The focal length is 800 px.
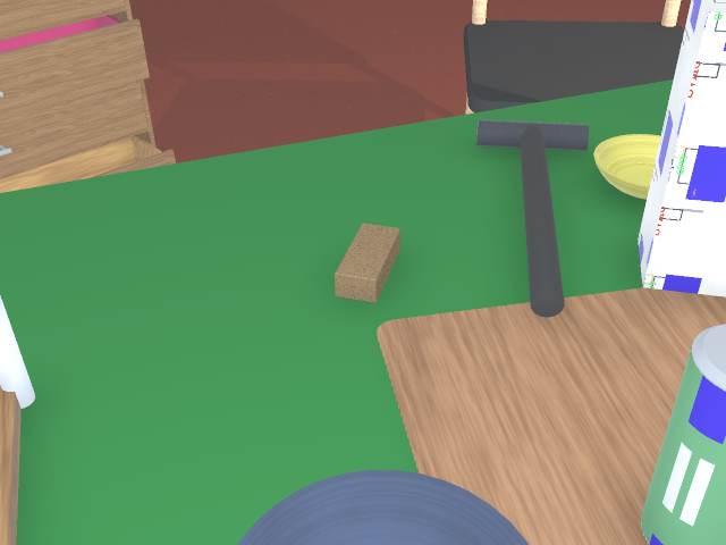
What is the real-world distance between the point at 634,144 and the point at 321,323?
38.6 cm

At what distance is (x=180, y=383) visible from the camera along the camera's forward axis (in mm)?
550

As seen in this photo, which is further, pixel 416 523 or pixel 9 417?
pixel 9 417

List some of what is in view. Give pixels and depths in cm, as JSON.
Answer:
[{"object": "hammer", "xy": [538, 198], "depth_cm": 69.2}, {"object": "box", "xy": [368, 262], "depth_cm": 62.3}]

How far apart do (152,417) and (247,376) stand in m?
0.069

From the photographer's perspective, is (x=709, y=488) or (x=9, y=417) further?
(x=9, y=417)

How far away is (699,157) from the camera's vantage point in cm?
55.6

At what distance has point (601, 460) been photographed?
0.488 m

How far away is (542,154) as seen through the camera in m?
0.760

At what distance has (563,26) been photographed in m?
1.614

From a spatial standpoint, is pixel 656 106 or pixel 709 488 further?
pixel 656 106

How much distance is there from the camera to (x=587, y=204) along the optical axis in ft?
2.404

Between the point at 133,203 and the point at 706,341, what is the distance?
536 mm

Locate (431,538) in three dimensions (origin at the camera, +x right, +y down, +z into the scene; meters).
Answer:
(0.036, 0.139, 0.420)

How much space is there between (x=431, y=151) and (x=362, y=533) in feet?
1.580

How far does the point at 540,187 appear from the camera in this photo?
27.79 inches

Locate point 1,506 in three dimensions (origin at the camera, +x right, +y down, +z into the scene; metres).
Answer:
(-0.202, 0.131, 0.448)

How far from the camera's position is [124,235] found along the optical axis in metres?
0.702
